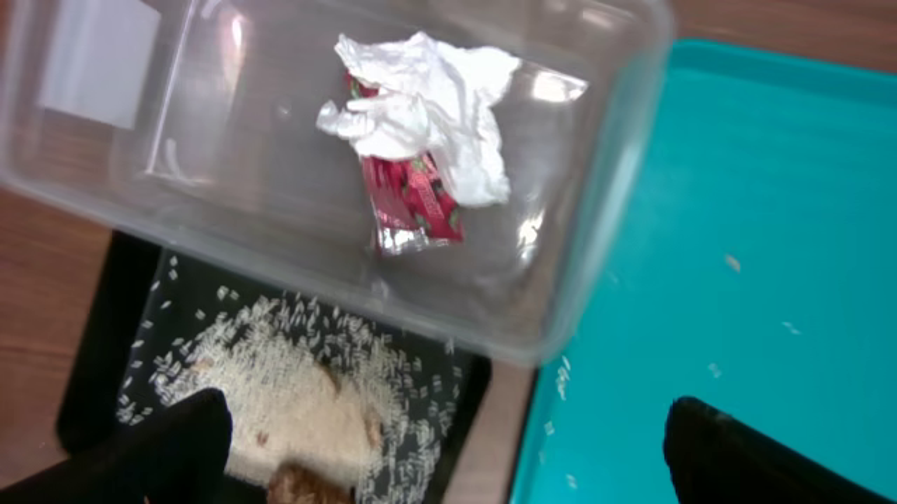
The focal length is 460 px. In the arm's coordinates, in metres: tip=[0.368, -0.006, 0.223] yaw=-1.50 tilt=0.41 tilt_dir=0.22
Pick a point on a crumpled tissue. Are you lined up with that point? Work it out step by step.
Crumpled tissue: at (428, 105)
Where the gripper would land: (468, 286)
Error right in the image ≈ -0.023 m
Error up in the image ≈ 0.112 m
Image right, in the arm's axes = (cos(yaw), sin(yaw)) = (cos(-1.50), sin(-1.50)) = (0.071, -0.997)
Image up, in the arm's axes = (-sin(yaw), cos(yaw)) = (0.997, 0.071)
Move = error right × image right + error up × image up = -0.023 × (0.071, -0.997) + 0.112 × (0.997, 0.071) = (0.110, 0.031) m
Target = tip + move = (0.368, -0.006) + (0.110, 0.031) = (0.478, 0.025) m
Distance to move = √(0.110² + 0.031²) = 0.114 m
Lined up (within 0.02 m)? 0.114 ≥ 0.02, so no
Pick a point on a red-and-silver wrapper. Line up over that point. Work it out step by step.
Red-and-silver wrapper: at (409, 203)
Where the gripper would land: (468, 286)
Error right in the image ≈ -0.037 m
Error up in the image ≈ 0.056 m
Image right, in the arm's axes = (cos(yaw), sin(yaw)) = (cos(-1.50), sin(-1.50)) = (0.071, -0.997)
Image up, in the arm's axes = (-sin(yaw), cos(yaw)) = (0.997, 0.071)
Move = error right × image right + error up × image up = -0.037 × (0.071, -0.997) + 0.056 × (0.997, 0.071) = (0.053, 0.041) m
Target = tip + move = (0.368, -0.006) + (0.053, 0.041) = (0.421, 0.035) m
Distance to move = √(0.053² + 0.041²) = 0.067 m
Lined up before the move (within 0.02 m)? 0.067 ≥ 0.02, so no
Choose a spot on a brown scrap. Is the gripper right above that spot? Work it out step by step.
Brown scrap: at (302, 483)
Where the gripper would land: (468, 286)
Error right in the image ≈ -0.121 m
Error up in the image ≈ -0.149 m
Image right, in the arm's axes = (cos(yaw), sin(yaw)) = (cos(-1.50), sin(-1.50)) = (0.071, -0.997)
Image up, in the arm's axes = (-sin(yaw), cos(yaw)) = (0.997, 0.071)
Move = error right × image right + error up × image up = -0.121 × (0.071, -0.997) + (-0.149) × (0.997, 0.071) = (-0.157, 0.110) m
Target = tip + move = (0.368, -0.006) + (-0.157, 0.110) = (0.211, 0.104) m
Distance to move = √((-0.157)² + 0.110²) = 0.192 m
Lined up (within 0.02 m)? 0.192 ≥ 0.02, so no
